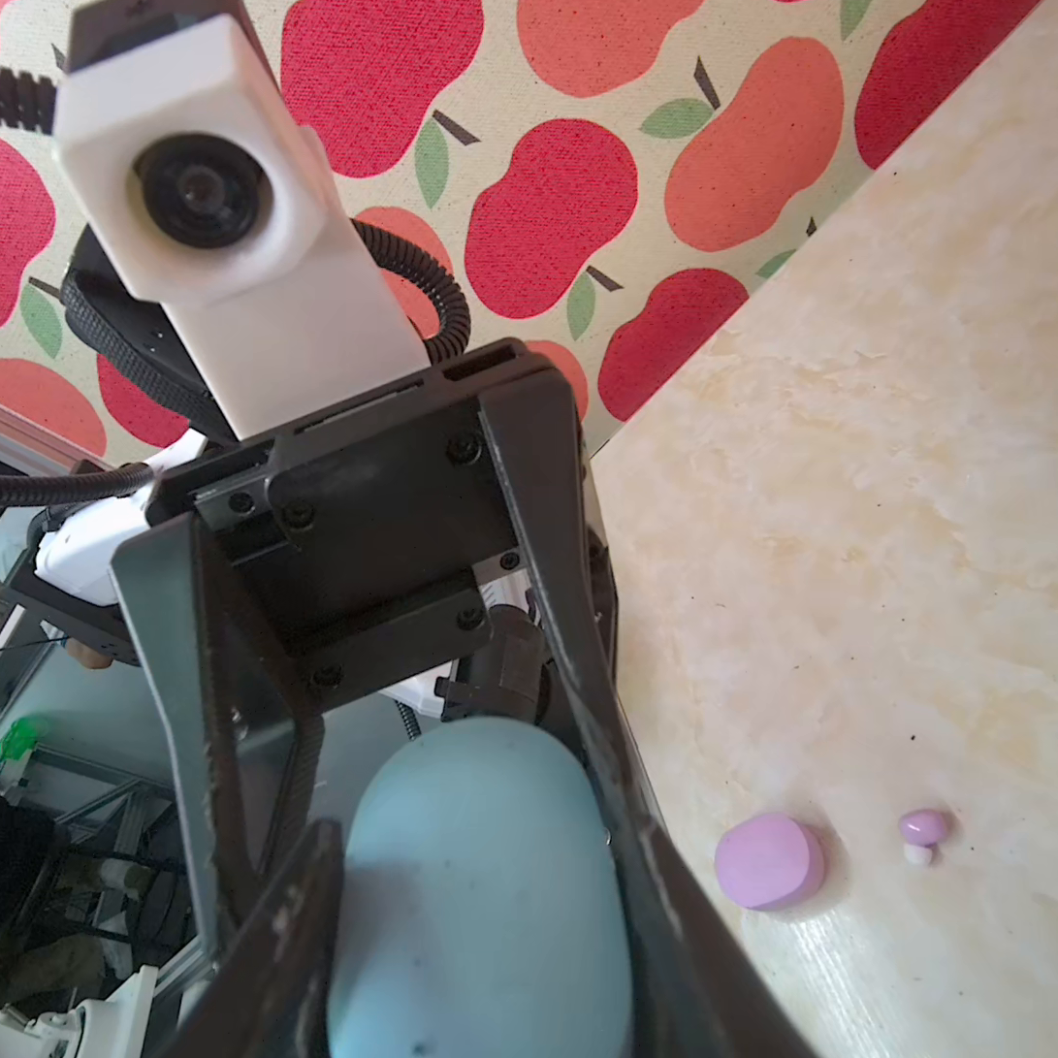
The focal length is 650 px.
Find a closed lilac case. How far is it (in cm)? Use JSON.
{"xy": [768, 860], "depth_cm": 36.8}
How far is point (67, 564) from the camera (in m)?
0.328
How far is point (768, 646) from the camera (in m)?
0.455
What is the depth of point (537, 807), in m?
0.091
